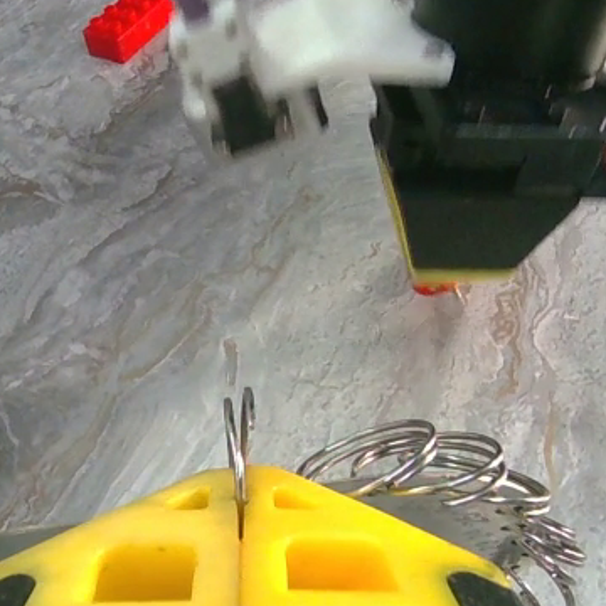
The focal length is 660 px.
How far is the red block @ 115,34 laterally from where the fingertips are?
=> Left: 8.0 centimetres
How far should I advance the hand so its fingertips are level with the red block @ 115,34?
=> 39.0 centimetres
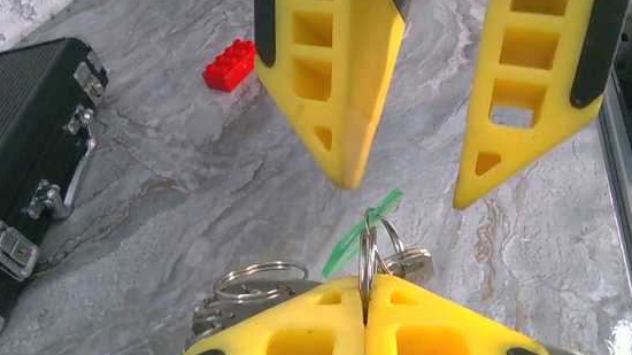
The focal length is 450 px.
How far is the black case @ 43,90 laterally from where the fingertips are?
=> Left: 27.9 centimetres
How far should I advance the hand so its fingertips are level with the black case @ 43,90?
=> 29.7 centimetres
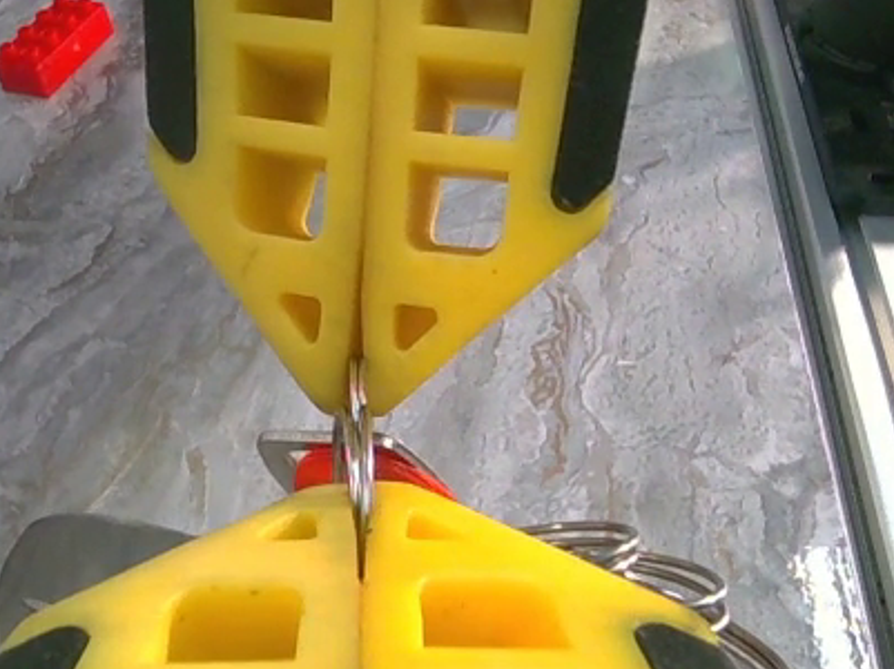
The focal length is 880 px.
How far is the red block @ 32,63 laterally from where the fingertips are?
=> Left: 16.5 centimetres
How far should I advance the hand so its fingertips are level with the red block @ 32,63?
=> 36.6 centimetres
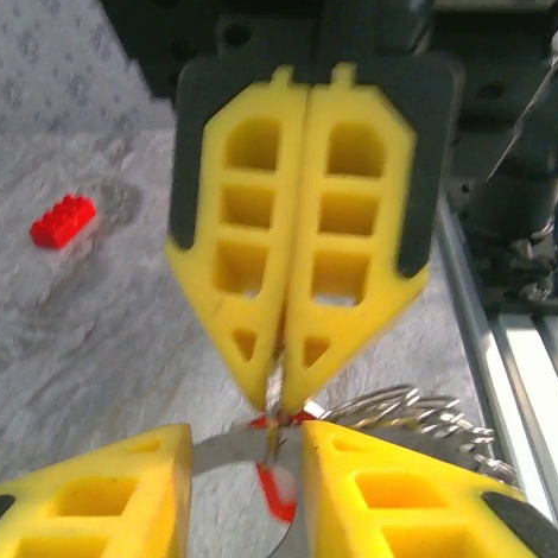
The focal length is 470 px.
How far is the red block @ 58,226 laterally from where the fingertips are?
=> Left: 17.6 centimetres
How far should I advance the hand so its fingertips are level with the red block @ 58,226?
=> 34.8 centimetres
